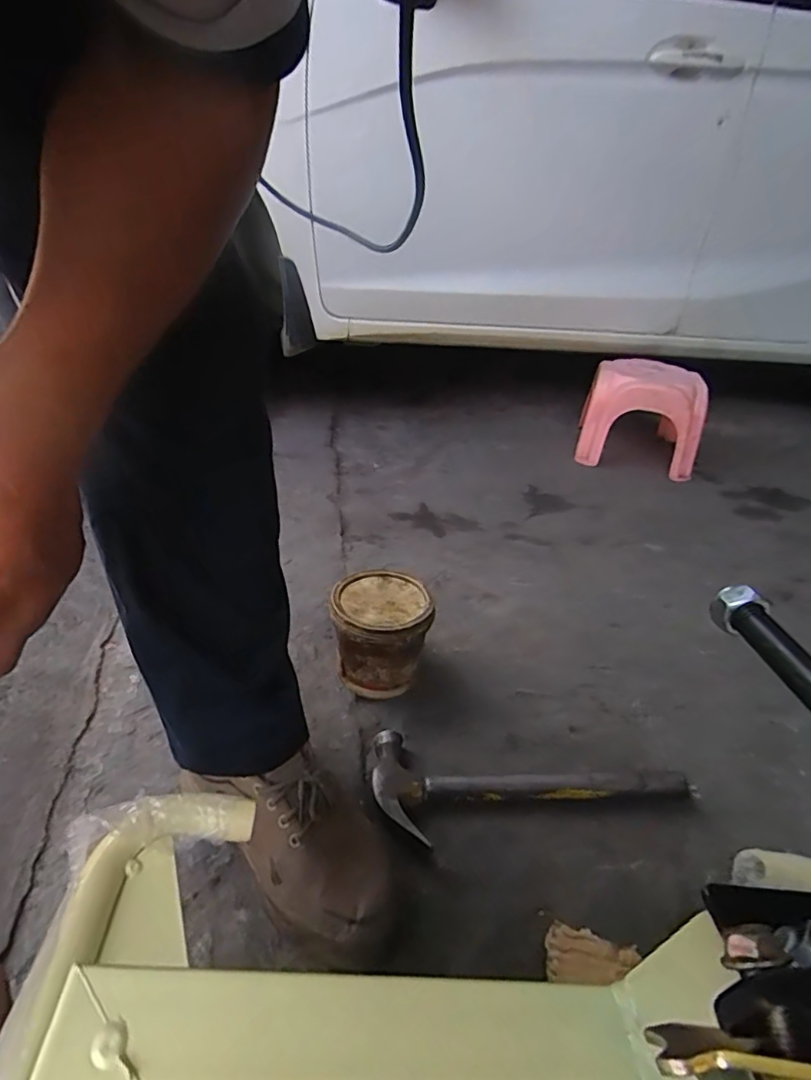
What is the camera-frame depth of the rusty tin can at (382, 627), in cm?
68.5
